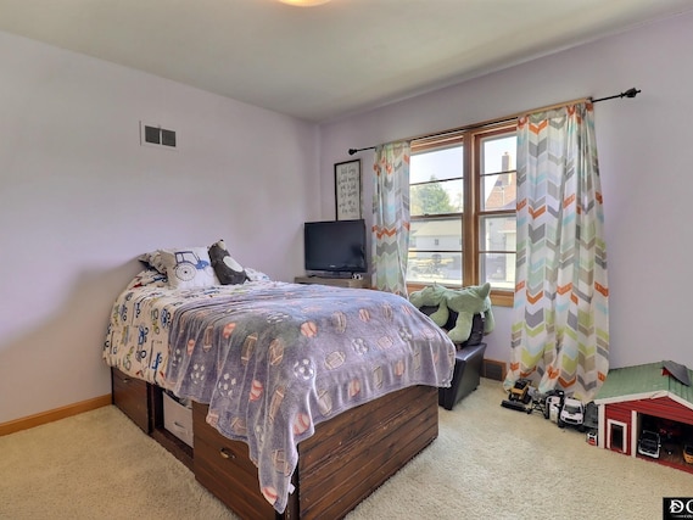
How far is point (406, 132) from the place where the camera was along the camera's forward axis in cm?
348

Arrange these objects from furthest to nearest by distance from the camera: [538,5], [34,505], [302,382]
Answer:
[538,5] > [34,505] > [302,382]

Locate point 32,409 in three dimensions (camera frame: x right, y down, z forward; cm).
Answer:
(-209, 100, 248)

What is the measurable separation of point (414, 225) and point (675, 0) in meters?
2.30

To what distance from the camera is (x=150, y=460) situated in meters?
2.00

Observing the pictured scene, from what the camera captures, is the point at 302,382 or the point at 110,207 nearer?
the point at 302,382

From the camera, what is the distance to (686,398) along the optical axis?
5.66 feet

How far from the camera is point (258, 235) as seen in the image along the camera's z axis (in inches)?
146

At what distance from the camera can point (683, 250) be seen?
2.15 metres

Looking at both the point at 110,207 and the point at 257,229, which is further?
the point at 257,229

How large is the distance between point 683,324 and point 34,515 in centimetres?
358

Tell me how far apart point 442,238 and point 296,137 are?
6.58 feet

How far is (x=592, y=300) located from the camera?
7.90ft

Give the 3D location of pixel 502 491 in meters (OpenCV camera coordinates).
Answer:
(0.73, 1.08, 1.64)

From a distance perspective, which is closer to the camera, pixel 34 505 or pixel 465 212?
pixel 34 505

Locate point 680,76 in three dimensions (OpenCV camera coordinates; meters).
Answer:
(2.07, -1.14, 2.14)

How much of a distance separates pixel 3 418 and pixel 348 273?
2760 millimetres

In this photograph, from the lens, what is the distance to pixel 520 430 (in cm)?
217

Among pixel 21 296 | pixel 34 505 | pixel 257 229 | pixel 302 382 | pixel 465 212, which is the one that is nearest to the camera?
pixel 302 382

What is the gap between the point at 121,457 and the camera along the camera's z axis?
2.04 metres

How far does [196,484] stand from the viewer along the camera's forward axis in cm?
177

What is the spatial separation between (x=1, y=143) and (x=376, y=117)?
294 cm

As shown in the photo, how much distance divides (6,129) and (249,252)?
6.22 ft
